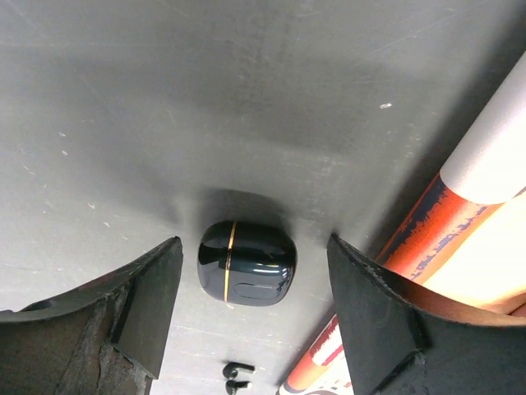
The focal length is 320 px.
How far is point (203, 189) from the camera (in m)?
0.13
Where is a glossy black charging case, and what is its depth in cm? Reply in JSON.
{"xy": [247, 259], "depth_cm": 13.2}
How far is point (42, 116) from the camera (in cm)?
11.6
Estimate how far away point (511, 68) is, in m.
0.08
